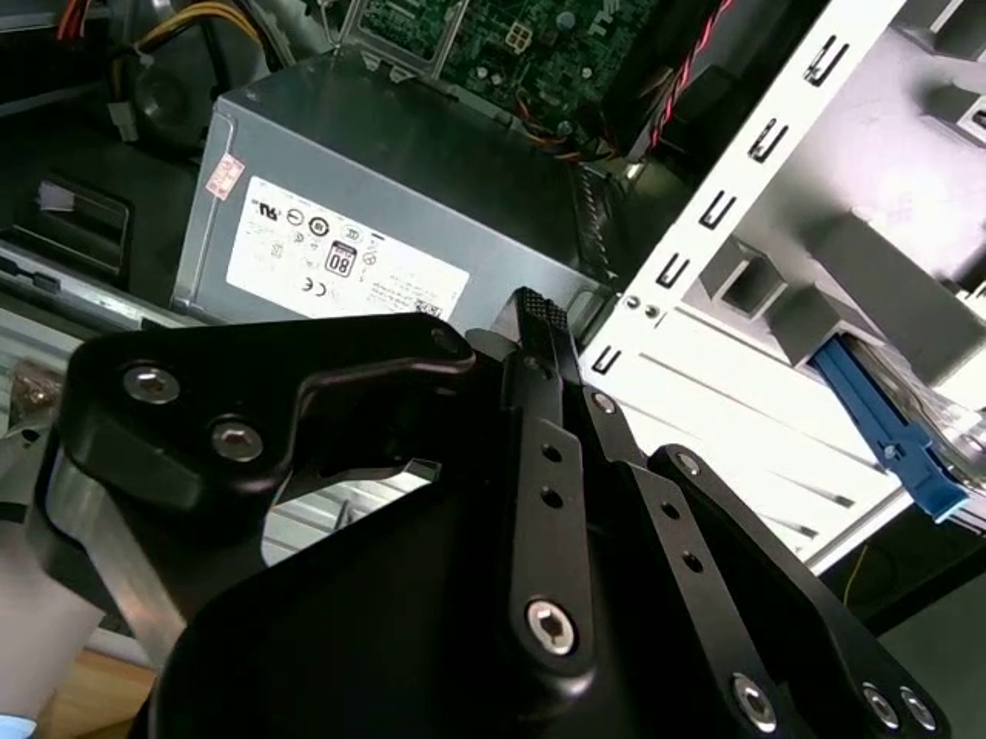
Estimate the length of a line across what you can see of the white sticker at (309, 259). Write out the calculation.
True span ≈ 7.4 cm
Edges: (237, 228), (437, 316)
Apparent span = √((437 - 237)² + (316 - 228)²) = 219 px
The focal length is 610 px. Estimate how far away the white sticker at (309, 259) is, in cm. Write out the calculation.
Distance from the camera = focal length × true span / apparent span = 610 × 7.4 / 219 = 20.6 cm
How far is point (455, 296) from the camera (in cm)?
21.4
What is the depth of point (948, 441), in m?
0.272
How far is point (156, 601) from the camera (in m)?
0.065
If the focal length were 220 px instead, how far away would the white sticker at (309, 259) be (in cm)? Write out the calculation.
Distance from the camera = focal length × true span / apparent span = 220 × 7.4 / 219 = 7.4 cm
